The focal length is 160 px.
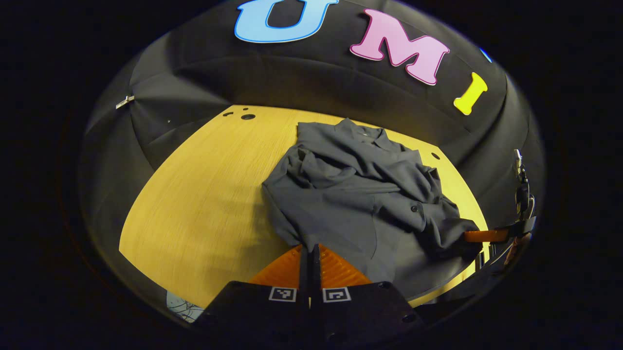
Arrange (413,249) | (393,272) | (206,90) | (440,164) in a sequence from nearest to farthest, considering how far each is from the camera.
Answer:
(393,272), (413,249), (206,90), (440,164)

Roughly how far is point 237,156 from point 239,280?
0.996ft

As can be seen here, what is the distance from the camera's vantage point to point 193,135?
39.2 centimetres

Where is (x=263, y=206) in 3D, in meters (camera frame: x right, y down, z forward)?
(-0.086, 0.055, 0.265)

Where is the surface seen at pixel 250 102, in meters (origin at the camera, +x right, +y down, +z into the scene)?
(-0.265, -0.379, 0.567)

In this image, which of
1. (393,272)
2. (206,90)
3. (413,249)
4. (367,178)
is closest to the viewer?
(393,272)

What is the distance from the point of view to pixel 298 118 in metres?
0.547

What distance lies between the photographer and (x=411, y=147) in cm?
56.7

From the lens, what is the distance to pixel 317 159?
341 mm

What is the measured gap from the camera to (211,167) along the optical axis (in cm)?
30.7

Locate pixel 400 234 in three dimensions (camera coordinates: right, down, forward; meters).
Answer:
(0.174, 0.122, 0.252)

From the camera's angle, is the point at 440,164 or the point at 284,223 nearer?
the point at 284,223

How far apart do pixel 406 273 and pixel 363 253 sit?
101mm

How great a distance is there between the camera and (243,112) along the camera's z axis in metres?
0.531

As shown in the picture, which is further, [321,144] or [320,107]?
[320,107]

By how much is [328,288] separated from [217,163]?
361 millimetres

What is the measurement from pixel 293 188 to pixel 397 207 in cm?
20.5

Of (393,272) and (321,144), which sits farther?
(321,144)

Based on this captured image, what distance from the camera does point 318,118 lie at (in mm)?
576

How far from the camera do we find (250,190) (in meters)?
0.284

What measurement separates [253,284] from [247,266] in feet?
0.492

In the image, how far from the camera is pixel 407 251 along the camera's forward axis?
0.227m

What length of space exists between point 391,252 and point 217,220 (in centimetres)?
31.4
